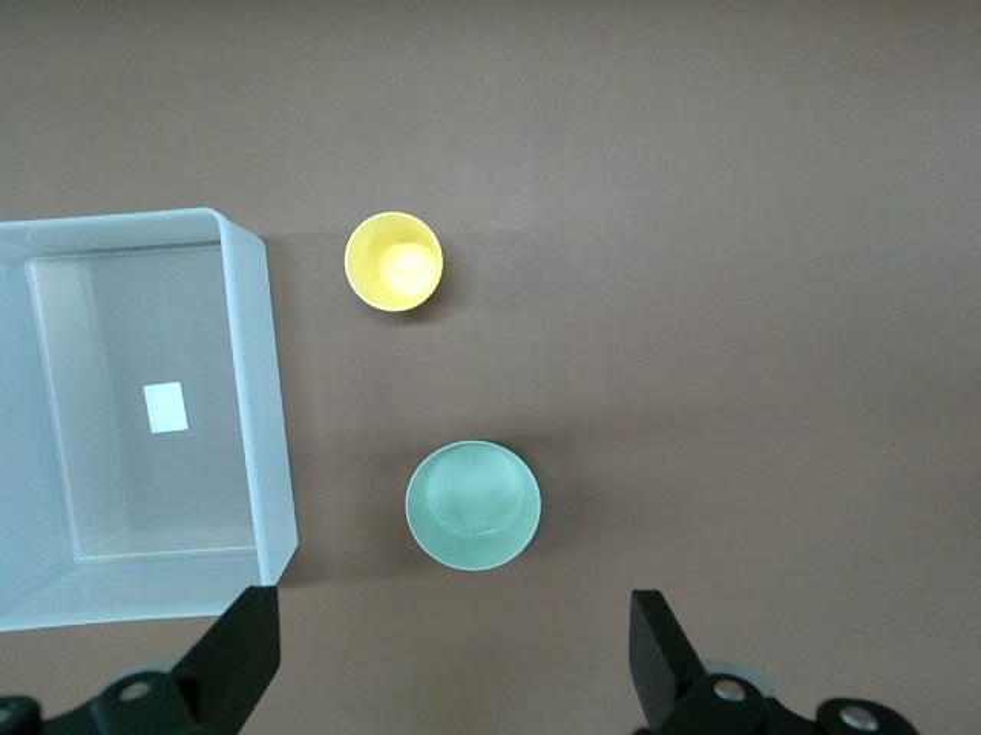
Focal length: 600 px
will need to grip the bowl seen at (471, 496), how wide is it
Reply in plain English. -> Width-wise, the bowl seen at (471, 496) comes in at 12.2 centimetres.
